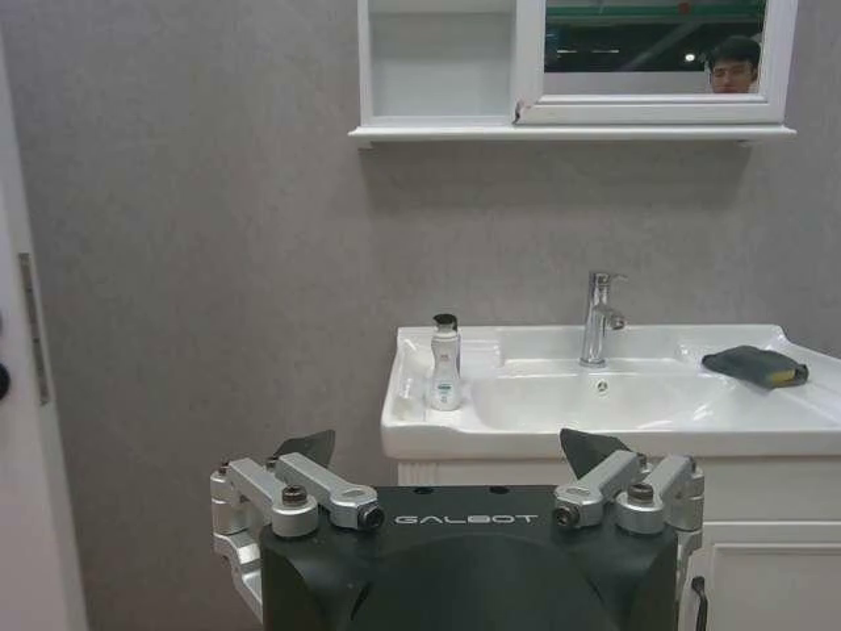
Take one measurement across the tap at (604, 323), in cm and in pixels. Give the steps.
True size ≈ 17.5 cm
Opposite edges: (600, 365), (610, 272)
Apparent size = sqrt((610 - 600)^2 + (365 - 272)^2) = 94 px
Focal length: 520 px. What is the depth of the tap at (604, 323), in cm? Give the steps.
Depth = focal length * true size / apparent size = 520 * 17.5 / 94 = 96.8 cm
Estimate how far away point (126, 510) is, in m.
1.097
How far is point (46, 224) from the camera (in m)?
0.982
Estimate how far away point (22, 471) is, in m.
0.525
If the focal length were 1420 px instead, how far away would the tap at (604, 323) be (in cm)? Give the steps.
Depth = focal length * true size / apparent size = 1420 * 17.5 / 94 = 264.4 cm
